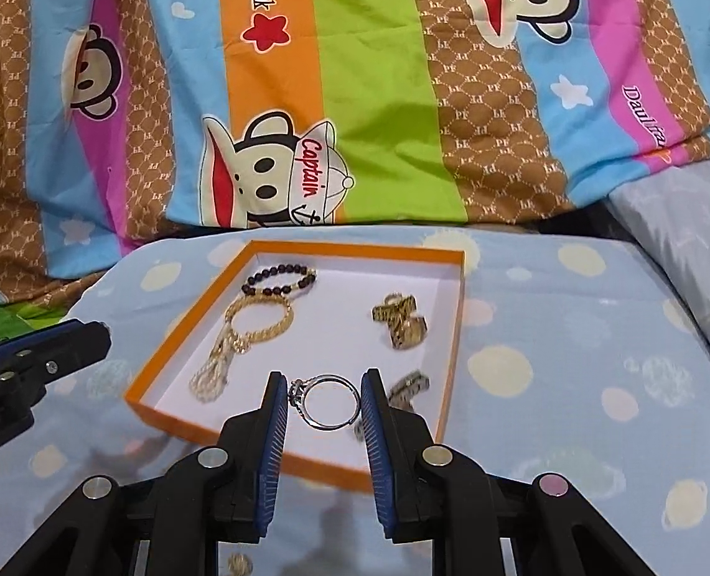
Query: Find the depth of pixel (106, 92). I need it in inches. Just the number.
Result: 20
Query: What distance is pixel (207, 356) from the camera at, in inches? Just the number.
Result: 11
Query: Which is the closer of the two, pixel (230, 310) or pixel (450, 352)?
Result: pixel (450, 352)
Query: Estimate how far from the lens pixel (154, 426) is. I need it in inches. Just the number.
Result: 9
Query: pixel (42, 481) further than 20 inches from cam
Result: no
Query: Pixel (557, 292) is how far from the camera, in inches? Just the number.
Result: 12
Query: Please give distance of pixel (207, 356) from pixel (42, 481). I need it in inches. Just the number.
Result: 7
